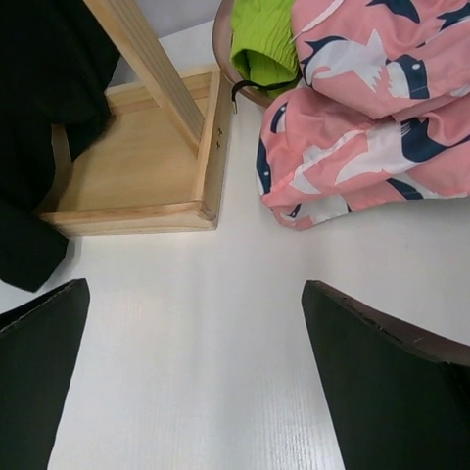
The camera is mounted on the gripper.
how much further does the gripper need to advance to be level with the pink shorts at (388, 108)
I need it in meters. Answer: 0.176 meters
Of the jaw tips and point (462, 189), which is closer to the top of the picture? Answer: point (462, 189)
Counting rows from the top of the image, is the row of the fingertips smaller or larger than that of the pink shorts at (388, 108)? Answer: larger
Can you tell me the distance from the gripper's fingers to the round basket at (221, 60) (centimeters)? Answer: 36.1 centimeters
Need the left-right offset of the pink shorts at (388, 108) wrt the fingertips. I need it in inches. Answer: 5.8 inches right
